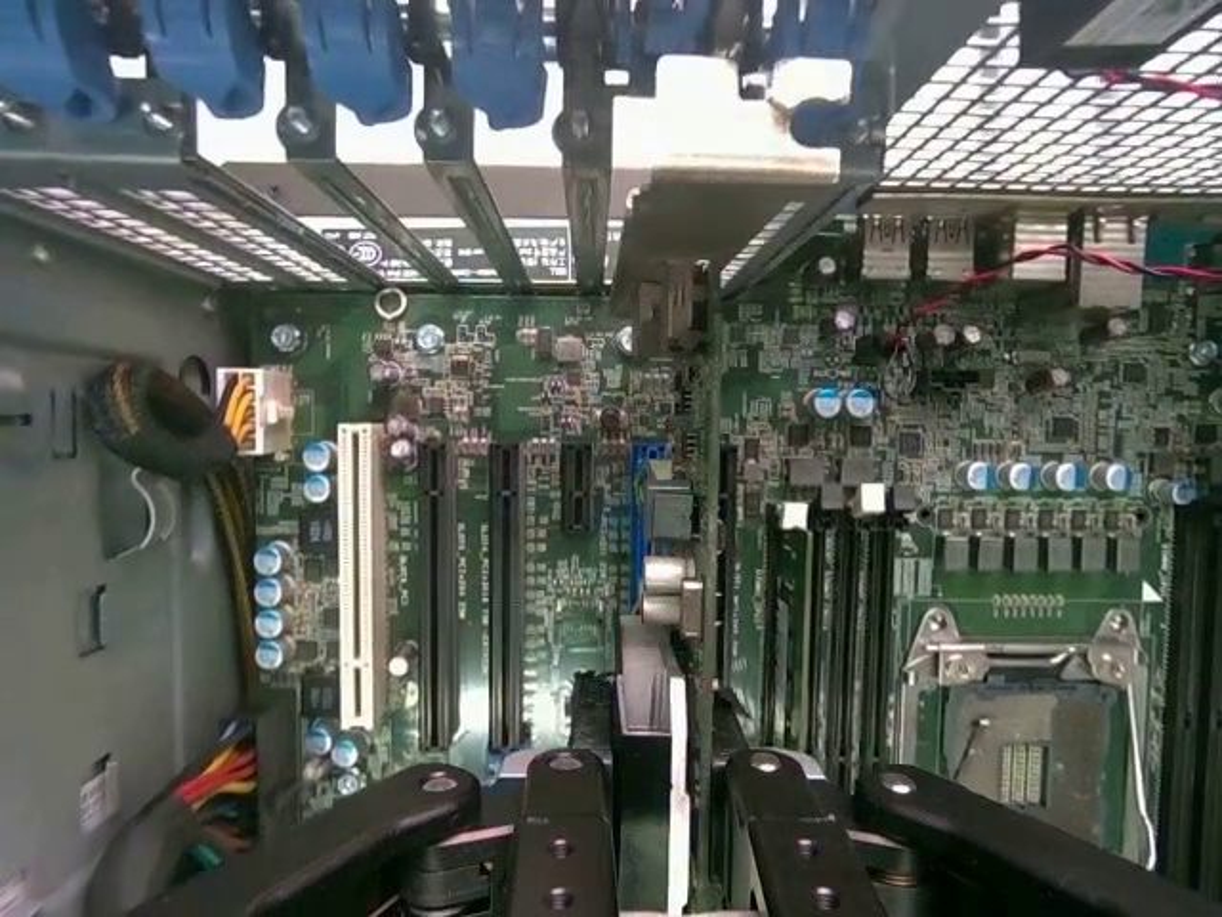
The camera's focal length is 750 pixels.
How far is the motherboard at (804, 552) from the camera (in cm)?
22.4
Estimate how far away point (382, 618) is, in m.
0.217
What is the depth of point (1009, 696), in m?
0.224
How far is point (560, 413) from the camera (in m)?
0.219
